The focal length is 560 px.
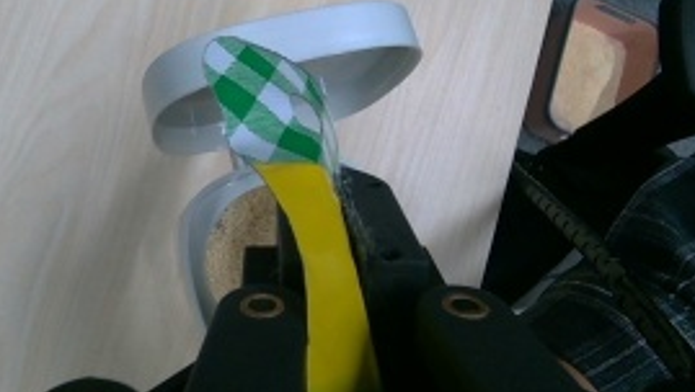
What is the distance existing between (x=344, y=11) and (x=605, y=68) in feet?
3.48

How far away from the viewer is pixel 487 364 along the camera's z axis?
6.3 centimetres

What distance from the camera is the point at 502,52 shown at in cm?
34.8

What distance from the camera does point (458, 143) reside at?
33.5 cm

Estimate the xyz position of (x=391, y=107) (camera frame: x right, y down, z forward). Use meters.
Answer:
(0.024, -0.051, 0.325)

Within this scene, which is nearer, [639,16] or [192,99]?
[192,99]

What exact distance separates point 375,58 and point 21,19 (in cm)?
21.5

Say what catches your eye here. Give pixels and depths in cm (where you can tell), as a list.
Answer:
- open grey container (339, 65)
- yellow snack bag (300, 207): 8.7 cm

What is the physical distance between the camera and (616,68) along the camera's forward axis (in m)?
1.07

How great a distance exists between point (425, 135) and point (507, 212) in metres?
0.11

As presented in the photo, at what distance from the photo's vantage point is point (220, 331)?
0.07 m

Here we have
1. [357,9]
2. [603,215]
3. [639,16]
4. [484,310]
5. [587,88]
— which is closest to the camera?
[484,310]

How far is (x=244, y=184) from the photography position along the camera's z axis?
0.20 meters

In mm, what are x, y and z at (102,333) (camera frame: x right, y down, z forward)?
(-123, 70, 270)

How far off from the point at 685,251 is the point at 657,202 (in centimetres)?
2.8

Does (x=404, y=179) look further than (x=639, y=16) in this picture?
No

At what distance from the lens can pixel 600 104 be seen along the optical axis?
3.474ft

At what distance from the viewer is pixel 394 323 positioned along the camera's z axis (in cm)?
8.2
